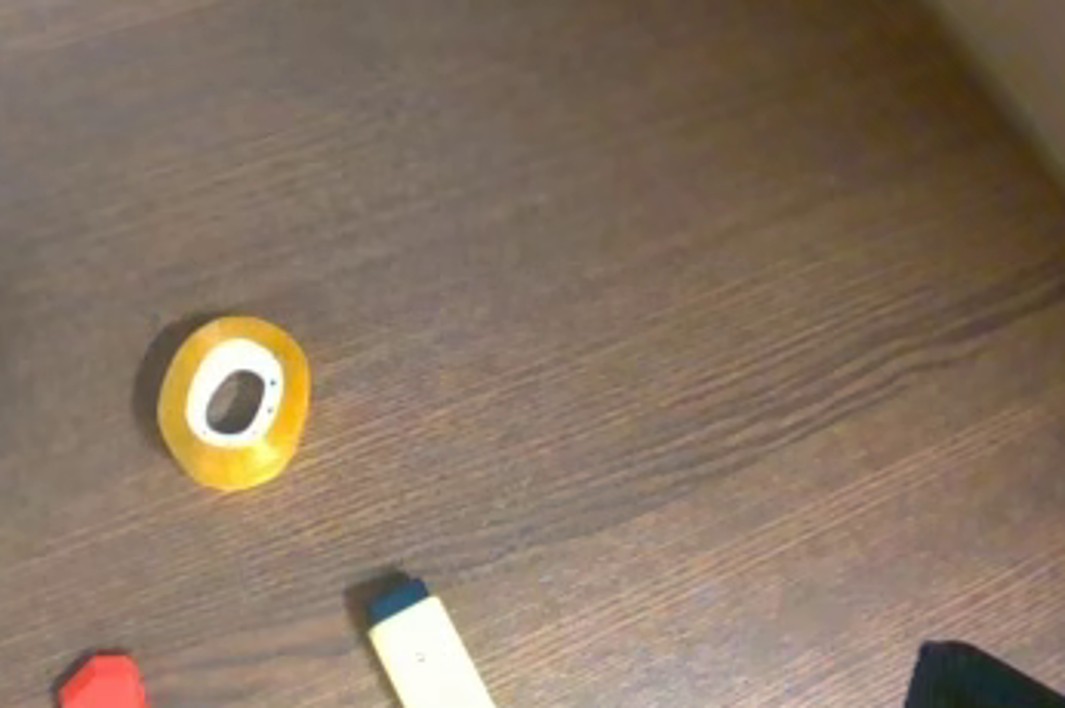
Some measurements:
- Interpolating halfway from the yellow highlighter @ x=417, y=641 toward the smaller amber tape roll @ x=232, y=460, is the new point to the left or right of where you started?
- Left
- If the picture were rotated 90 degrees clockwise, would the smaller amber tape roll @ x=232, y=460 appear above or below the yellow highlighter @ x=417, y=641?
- Above
